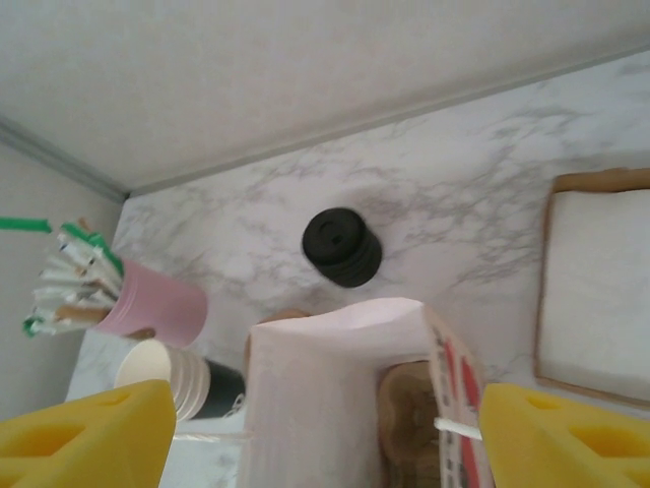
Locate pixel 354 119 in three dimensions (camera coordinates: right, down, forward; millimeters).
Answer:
(49, -209, 652)

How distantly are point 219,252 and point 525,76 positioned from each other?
0.54m

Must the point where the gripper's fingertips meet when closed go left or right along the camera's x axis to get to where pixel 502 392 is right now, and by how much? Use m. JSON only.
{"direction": "right", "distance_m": 0.037}

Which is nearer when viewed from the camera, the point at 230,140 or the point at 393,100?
the point at 393,100

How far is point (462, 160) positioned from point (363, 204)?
0.488 feet

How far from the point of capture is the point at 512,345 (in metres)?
0.42

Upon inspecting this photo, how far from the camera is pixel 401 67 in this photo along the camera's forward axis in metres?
0.55

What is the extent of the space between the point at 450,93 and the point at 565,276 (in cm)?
31.7

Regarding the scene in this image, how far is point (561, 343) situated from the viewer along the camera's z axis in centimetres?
37.8

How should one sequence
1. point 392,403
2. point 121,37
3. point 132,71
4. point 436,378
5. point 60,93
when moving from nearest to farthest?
point 436,378
point 392,403
point 121,37
point 132,71
point 60,93

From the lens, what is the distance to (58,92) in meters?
0.65

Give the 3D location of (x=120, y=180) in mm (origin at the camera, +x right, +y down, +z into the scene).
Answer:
(-471, -154, 915)

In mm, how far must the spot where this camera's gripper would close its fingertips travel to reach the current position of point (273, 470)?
192

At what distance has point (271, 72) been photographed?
1.882 feet

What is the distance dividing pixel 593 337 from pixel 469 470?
217 millimetres

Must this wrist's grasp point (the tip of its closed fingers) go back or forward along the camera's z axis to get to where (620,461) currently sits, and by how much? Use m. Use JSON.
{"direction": "back", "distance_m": 0.034}

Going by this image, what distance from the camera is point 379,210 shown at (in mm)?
566

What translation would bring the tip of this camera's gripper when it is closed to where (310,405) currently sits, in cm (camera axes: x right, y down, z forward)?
(-1.2, 8.3, 20.9)

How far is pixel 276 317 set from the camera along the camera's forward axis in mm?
508

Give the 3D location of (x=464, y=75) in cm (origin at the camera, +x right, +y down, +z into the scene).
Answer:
(19.5, -23.9, 55.4)

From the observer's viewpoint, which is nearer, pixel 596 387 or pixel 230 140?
pixel 596 387

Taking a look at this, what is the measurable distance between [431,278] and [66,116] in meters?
0.69

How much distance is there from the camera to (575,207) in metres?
0.42

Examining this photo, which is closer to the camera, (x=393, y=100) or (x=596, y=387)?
(x=596, y=387)

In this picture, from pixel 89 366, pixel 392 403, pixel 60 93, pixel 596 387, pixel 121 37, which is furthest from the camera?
pixel 89 366

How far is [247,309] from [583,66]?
565mm

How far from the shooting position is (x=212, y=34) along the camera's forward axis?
1.698 feet
